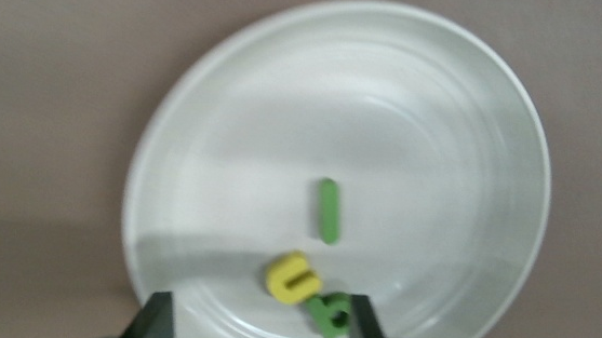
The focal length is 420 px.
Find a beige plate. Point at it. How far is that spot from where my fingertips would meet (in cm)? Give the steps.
Where the fingertips would meet: at (263, 313), depth ≈ 16.4 cm
Beige plate: at (267, 116), depth ≈ 18.9 cm
Forward = object depth − fingertip depth = 18.9 − 16.4 = 2.5 cm
Right of the fingertips ≈ 0.0 cm
Down from the fingertips ≈ -8.0 cm
Straight-line distance = √(forward² + right² + down²) = √(2.5² + 0.0² + (-8.0)²) = 8.4 cm
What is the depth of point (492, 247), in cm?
21.9
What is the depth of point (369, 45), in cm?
18.3
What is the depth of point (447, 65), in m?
0.188
